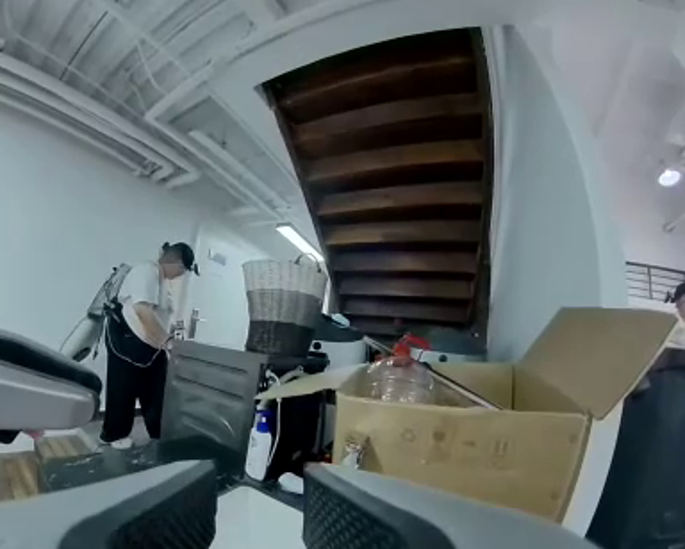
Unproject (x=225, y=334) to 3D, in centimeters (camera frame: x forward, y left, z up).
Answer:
(294.7, 137.8, -69.4)

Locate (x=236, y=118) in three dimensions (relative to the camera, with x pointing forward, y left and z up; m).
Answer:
(1.704, 0.663, 1.113)

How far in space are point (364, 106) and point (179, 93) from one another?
113.8cm

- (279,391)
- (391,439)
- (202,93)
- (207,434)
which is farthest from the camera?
(202,93)

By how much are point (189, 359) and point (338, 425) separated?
0.708 m

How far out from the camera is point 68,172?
1.385 meters

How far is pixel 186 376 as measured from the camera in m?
0.902

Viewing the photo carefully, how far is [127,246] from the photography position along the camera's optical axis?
1873 mm

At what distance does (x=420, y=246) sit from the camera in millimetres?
2240

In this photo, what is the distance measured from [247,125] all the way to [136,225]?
130.2 centimetres

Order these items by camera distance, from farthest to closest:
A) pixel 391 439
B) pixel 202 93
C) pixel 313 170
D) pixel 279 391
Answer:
pixel 313 170 → pixel 202 93 → pixel 279 391 → pixel 391 439

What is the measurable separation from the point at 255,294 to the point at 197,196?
2126mm

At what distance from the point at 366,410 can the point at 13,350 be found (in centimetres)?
58.7

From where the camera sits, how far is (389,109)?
5.355 feet

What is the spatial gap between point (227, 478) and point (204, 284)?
2.606 m

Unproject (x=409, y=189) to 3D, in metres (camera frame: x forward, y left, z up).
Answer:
(1.968, -0.477, 0.594)

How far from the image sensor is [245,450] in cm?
72.5

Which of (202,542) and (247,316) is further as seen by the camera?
(247,316)

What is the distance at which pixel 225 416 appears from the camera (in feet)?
2.583

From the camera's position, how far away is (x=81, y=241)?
4.845 ft

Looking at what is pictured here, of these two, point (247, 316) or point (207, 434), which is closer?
point (207, 434)

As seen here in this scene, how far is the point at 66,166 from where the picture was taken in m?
1.371

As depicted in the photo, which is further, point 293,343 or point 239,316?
point 239,316
